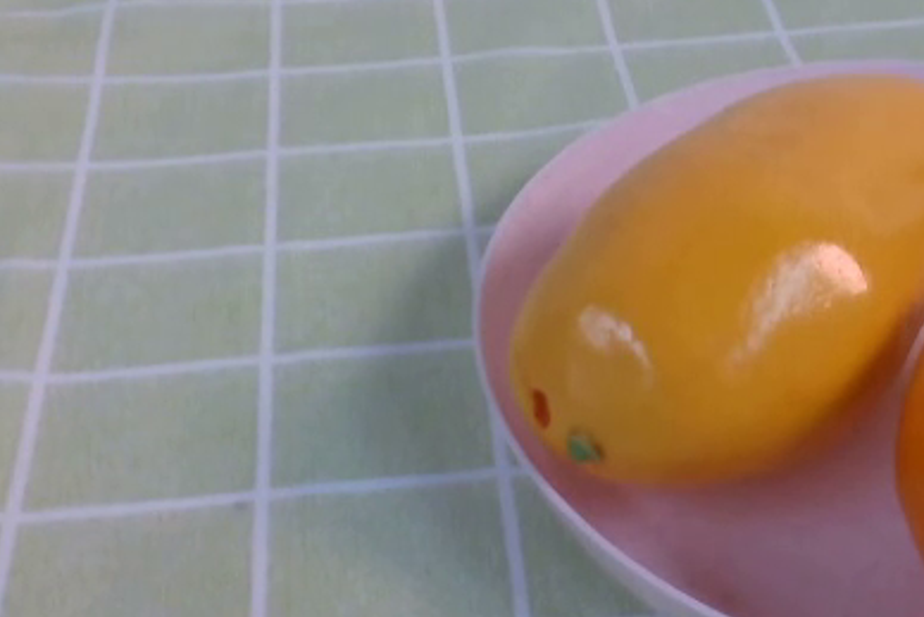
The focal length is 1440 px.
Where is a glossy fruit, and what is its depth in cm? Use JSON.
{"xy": [722, 310], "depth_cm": 24.5}
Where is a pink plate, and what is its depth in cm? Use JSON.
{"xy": [796, 572], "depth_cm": 26.5}
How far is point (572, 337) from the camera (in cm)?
25.1
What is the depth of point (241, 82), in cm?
39.7
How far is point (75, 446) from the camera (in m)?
0.295
